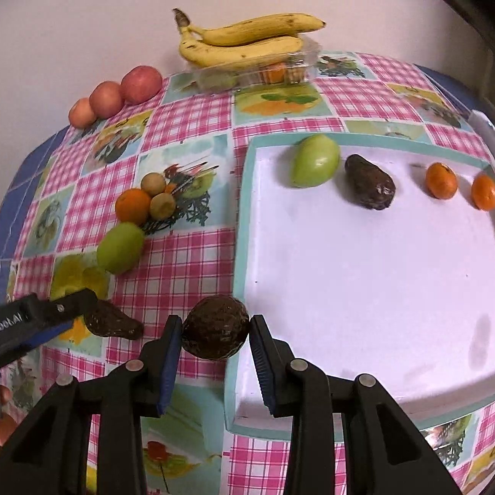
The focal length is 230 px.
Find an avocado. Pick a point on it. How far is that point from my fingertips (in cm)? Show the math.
Where the fingertips would meet: at (215, 325), depth ≈ 12.9 cm
Avocado: at (215, 329), depth ≈ 10.9 cm
Ahead = object depth - fingertip depth = 10.9 - 12.9 = -2.0 cm
Right of the fingertips ≈ 0.0 cm
Down from the fingertips ≈ -0.4 cm
Straight-line distance = sqrt(ahead^2 + right^2 + down^2) = sqrt((-2.0)^2 + 0.0^2 + (-0.4)^2) = 2.0 cm
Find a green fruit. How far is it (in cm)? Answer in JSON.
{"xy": [316, 158], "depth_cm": 15.3}
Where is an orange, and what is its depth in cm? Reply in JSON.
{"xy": [133, 205], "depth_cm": 20.7}
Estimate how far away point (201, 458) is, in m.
0.14
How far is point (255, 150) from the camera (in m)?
0.19
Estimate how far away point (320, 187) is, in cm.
17.9
